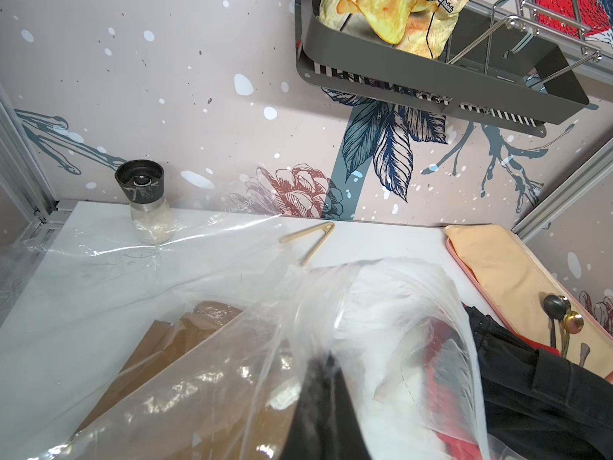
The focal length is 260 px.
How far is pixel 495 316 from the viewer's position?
1.783ft

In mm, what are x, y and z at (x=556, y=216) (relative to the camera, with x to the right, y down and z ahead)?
(727, -38, 705)

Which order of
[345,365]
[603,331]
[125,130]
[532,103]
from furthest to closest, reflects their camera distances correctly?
[603,331], [125,130], [532,103], [345,365]

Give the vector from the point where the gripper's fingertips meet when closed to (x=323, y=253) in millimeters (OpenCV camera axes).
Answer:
(31, -2, 455)

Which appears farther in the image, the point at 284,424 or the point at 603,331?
the point at 603,331

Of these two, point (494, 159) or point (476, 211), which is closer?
point (494, 159)

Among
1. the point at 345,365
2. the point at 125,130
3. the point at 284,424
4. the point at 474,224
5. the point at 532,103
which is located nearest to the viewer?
the point at 345,365

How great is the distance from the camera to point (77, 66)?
38.7cm

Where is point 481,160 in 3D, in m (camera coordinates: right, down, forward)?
(0.441, -0.163, 0.620)

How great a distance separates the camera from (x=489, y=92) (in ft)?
0.98

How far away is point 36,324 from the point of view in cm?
36.9

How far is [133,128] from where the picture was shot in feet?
1.50

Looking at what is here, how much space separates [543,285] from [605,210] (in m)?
0.23

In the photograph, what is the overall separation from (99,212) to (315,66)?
1.525 ft

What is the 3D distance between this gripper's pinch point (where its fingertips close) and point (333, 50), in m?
0.27

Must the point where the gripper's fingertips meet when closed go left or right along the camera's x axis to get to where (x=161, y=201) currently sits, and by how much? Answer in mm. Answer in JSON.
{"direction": "left", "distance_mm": 241}

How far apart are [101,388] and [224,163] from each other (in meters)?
0.37

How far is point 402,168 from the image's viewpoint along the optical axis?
60.3cm

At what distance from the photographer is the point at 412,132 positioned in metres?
0.54

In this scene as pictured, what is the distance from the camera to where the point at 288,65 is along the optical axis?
422mm

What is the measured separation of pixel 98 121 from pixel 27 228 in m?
0.23

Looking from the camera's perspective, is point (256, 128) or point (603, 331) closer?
point (256, 128)

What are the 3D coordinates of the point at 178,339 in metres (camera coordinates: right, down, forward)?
(-0.176, 0.141, 0.370)

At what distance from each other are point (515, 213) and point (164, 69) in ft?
3.18

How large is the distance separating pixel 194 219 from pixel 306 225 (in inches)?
9.20

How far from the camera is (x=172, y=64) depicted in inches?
15.77

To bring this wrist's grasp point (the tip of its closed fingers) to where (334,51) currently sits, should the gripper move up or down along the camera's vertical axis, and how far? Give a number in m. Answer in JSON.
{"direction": "up", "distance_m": 0.215}
